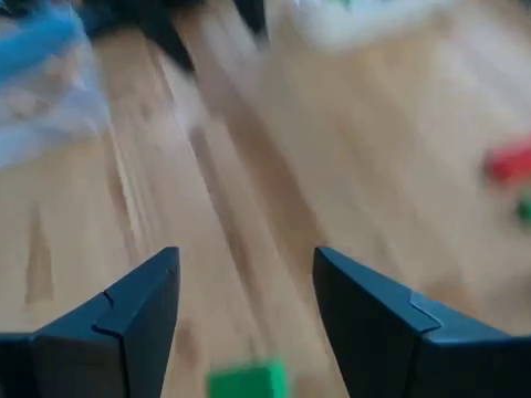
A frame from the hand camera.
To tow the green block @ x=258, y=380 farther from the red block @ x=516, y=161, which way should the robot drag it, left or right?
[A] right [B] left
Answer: [B] left
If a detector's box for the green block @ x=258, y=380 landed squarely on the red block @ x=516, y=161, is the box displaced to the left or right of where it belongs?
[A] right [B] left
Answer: [A] right
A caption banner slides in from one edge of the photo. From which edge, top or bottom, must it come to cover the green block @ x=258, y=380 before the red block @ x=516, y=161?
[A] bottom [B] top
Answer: [A] bottom
